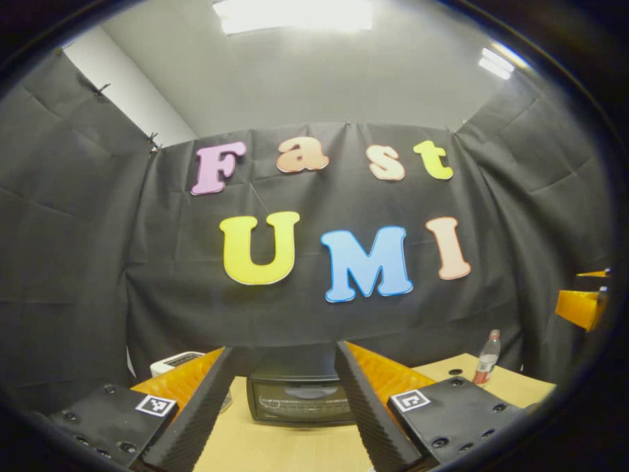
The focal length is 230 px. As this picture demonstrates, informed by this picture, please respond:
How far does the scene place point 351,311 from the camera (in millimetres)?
840

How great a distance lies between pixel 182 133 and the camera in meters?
2.213

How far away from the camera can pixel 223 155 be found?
1160mm

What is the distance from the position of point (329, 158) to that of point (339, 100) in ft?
5.814

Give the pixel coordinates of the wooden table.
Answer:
(277, 458)

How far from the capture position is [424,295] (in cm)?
84.6

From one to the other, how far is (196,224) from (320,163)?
0.713 m

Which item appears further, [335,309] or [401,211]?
[401,211]

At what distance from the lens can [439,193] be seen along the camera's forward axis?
1.048 m

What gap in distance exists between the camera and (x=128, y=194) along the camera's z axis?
0.862 m

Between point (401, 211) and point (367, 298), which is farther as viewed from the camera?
point (401, 211)

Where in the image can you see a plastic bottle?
(486, 358)

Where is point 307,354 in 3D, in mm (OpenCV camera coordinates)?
(-9, 406, 593)

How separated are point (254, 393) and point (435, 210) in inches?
44.29

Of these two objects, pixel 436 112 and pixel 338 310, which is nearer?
pixel 338 310

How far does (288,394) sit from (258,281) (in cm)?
54.2

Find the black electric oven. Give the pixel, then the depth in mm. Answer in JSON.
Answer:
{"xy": [300, 402], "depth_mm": 391}

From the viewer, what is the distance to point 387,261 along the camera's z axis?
0.913 metres

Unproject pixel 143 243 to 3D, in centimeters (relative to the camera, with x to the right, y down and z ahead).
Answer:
(-82.4, 3.4, 85.5)

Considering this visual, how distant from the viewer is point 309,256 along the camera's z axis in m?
0.918
